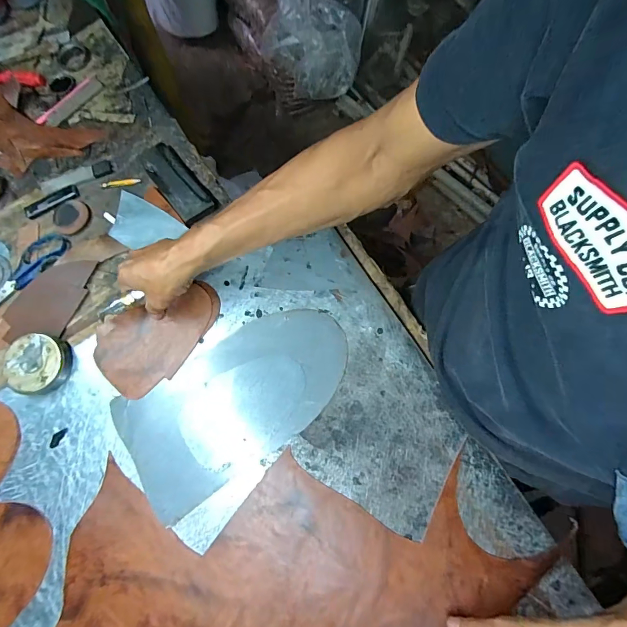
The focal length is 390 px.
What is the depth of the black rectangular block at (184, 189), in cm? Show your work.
Edges: (150, 148), (205, 217)
Real size ≈ 13.5 cm
Apparent size = √((205 - 150)² + (217 - 148)²) = 88 px
Depth = focal length · real size / apparent size = 390 · 13.5 / 88 = 59.8 cm
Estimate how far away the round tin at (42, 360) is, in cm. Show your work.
Edges: (3, 364), (73, 364)
Real size ≈ 9.0 cm
Apparent size = 73 - 3 = 70 px
Depth = focal length · real size / apparent size = 390 · 9.0 / 70 = 50.1 cm
